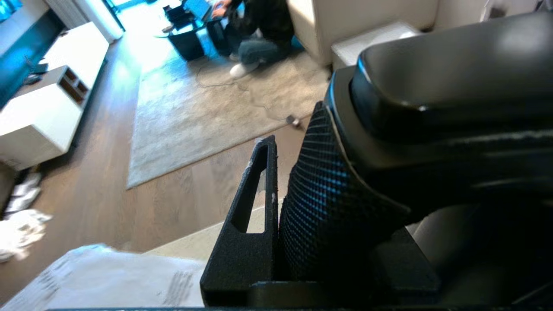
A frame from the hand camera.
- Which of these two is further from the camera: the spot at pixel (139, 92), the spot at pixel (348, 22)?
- The farther one is the spot at pixel (139, 92).
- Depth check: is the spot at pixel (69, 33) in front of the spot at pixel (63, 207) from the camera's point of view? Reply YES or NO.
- NO
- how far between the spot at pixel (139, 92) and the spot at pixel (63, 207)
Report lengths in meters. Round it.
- Straight line: 1.3 m.
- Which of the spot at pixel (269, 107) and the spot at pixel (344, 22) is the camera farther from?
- The spot at pixel (269, 107) is the farther one.
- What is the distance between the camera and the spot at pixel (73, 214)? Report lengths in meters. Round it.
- 1.8 m from the camera.
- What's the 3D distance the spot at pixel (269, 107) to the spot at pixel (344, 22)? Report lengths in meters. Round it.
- Looks like 0.7 m.
